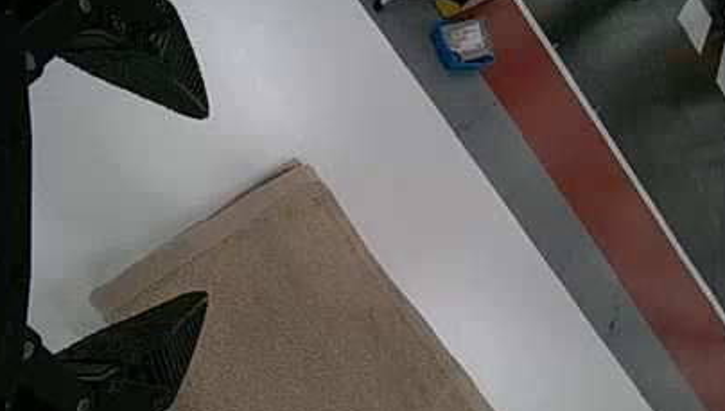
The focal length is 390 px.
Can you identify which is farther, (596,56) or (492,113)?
(596,56)

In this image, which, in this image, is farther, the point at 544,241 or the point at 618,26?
the point at 618,26

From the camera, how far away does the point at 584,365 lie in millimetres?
408

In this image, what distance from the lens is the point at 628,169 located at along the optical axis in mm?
2610

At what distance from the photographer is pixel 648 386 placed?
6.368 feet

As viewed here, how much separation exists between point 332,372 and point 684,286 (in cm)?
310.3

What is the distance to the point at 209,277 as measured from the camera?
236 millimetres

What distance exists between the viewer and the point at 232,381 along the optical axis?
0.226 m

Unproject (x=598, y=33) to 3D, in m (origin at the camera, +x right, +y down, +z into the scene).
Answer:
(1.919, -1.404, 3.158)

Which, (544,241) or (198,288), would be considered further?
(544,241)

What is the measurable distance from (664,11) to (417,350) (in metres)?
6.051

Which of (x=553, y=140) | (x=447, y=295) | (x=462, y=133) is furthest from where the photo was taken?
(x=553, y=140)

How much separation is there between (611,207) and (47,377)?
2.697 m

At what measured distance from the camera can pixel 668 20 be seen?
454.0 cm

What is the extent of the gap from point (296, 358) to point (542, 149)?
7.017ft

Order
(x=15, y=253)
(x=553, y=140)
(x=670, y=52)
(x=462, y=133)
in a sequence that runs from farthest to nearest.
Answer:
(x=670, y=52), (x=553, y=140), (x=462, y=133), (x=15, y=253)

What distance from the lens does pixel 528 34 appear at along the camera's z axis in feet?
8.006

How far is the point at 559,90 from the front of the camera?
2420mm

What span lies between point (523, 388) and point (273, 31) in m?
0.381

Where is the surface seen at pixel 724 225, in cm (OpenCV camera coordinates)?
(303.2, 16.6, 327.3)

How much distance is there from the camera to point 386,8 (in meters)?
1.743

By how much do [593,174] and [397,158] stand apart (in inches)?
93.59

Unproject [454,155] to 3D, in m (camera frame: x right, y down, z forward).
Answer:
(0.094, -0.051, 0.399)
